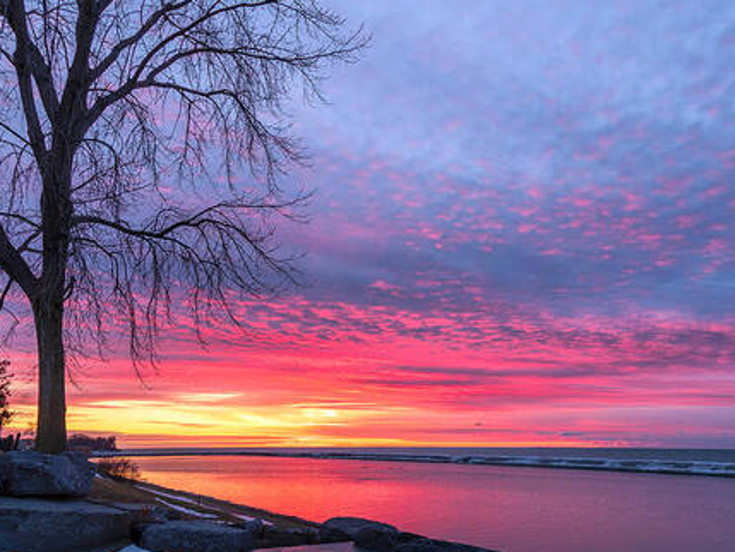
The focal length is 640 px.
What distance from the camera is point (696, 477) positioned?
1988 inches

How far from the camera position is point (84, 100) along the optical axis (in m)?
12.7

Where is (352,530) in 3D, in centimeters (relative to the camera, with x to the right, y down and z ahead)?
(-31, 506, 1260)

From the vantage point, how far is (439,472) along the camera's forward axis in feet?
178

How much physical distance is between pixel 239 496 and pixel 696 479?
37.7m

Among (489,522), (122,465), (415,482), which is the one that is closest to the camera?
(489,522)

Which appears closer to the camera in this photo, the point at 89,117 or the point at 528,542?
the point at 89,117

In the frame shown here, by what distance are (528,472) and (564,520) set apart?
38.0 meters

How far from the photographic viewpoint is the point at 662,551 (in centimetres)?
1554

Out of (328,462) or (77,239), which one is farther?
(328,462)

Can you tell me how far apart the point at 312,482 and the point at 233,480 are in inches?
190

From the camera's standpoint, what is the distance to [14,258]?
12.0 m

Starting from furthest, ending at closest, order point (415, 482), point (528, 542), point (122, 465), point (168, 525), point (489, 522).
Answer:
point (415, 482), point (122, 465), point (489, 522), point (528, 542), point (168, 525)

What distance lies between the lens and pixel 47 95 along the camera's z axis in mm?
12461

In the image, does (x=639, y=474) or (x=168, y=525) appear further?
(x=639, y=474)

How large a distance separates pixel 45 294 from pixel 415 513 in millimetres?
15069

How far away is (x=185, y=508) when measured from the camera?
15165mm

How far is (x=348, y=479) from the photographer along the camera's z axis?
41094 millimetres

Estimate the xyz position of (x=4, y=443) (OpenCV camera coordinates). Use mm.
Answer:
(-17955, 8279, 31546)

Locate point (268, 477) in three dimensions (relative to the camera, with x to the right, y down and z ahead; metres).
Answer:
(-6.38, 12.96, 40.89)

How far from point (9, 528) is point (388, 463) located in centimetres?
7137

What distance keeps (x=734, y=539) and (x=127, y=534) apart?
16.1 meters

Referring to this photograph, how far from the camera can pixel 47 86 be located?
12570 mm
